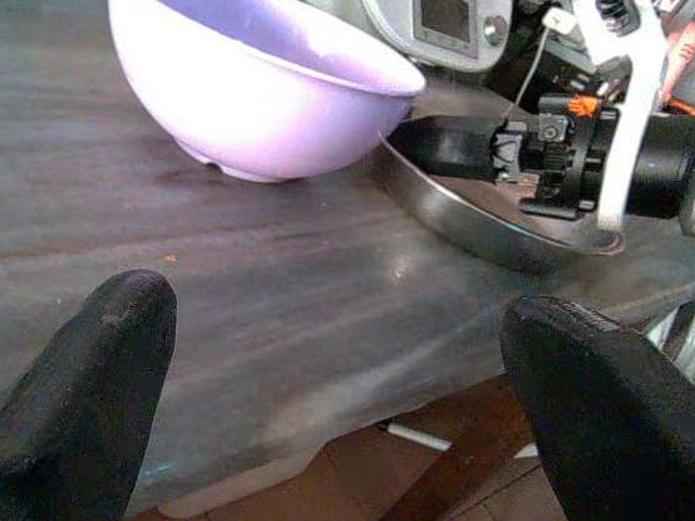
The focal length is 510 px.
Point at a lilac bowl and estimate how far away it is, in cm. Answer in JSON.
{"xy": [250, 101], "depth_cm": 17.5}
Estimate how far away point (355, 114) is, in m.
0.181
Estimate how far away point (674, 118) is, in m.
0.208
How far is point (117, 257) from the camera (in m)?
0.160
